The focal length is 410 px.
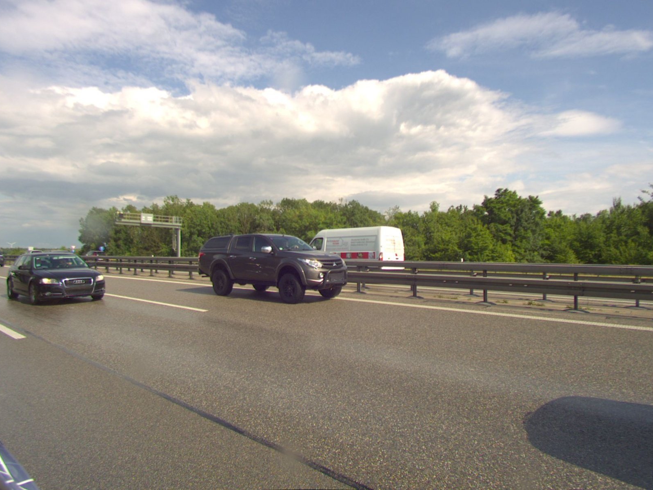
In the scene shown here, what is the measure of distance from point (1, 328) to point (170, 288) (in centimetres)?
756

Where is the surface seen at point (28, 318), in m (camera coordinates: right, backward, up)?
(-6.85, -9.16, -1.64)

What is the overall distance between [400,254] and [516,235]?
45.0 metres

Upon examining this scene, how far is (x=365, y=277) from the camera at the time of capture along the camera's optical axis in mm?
12619

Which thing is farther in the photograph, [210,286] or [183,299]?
[210,286]

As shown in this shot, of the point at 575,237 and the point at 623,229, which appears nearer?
the point at 623,229

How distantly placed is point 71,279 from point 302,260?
6518mm

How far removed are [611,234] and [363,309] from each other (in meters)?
49.3

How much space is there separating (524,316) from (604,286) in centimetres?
190

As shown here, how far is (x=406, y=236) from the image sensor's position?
1645 centimetres

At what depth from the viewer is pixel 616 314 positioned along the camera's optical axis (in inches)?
340

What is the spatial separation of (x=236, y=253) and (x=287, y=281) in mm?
2302

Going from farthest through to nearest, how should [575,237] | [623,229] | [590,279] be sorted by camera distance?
[575,237], [623,229], [590,279]

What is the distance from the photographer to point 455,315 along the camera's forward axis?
873cm

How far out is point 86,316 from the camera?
8.92 metres

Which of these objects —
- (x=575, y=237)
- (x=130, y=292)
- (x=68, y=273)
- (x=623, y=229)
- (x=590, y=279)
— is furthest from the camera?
(x=575, y=237)

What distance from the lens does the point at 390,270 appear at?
48.5 ft

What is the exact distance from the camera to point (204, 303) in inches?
427

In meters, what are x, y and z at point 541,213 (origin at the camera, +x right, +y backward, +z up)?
(30.94, -59.70, 4.38)

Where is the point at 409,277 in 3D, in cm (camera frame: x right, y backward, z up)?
(232, -1157, -88)

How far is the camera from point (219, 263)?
40.7 feet

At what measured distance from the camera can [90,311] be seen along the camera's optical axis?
30.8ft

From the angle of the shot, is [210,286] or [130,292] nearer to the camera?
[210,286]
